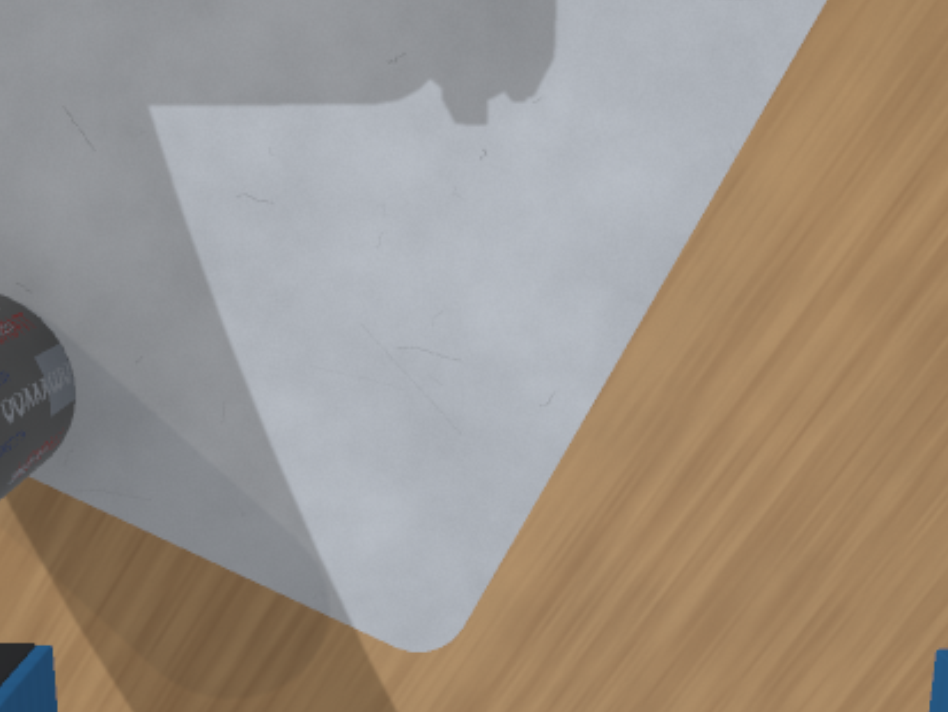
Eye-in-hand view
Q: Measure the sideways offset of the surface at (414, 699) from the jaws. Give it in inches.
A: left 0.5
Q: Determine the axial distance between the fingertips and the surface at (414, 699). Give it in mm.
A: 222
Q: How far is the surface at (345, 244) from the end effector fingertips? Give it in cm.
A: 22.1
